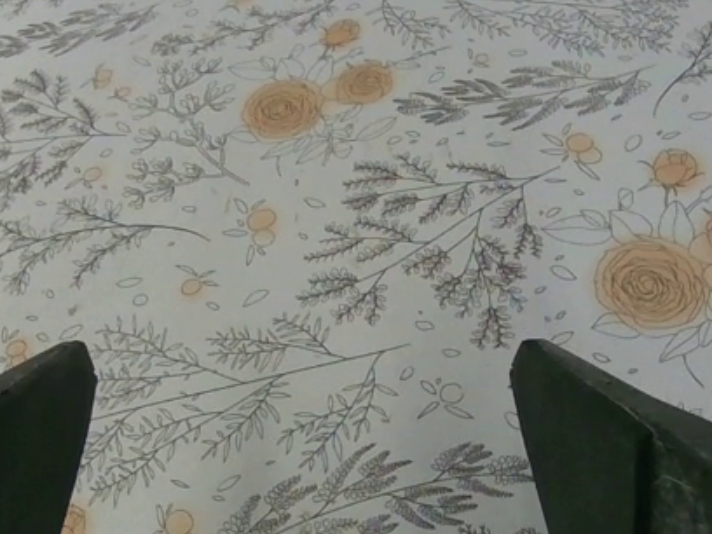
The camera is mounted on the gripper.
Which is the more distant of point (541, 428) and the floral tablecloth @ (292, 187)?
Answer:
the floral tablecloth @ (292, 187)
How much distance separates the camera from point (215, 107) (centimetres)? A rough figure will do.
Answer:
37 cm
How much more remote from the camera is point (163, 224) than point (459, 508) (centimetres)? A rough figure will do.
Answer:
8 cm
